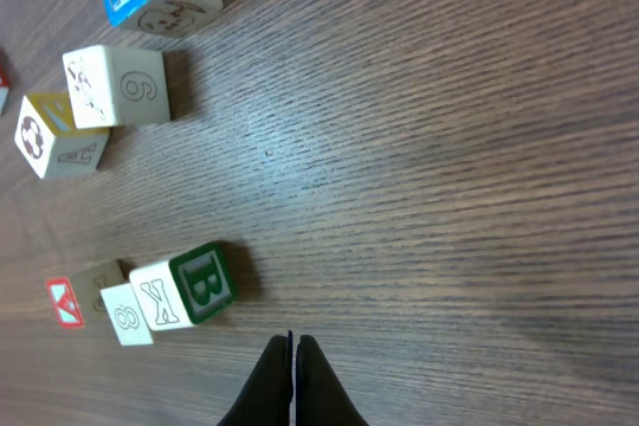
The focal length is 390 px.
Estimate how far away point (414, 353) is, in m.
0.137
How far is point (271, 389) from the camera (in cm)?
6.6
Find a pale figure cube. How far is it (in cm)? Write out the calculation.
Pixel: (114, 75)
Endpoints: (69, 89), (164, 80)
Apparent span = √((164 − 69)² + (89 − 80)²) = 95 px
Physical span ≈ 3.8 cm
Distance = focal length × physical span ÷ apparent span = 390 × 3.8 ÷ 95 = 15.6 cm
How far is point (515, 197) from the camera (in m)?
0.109
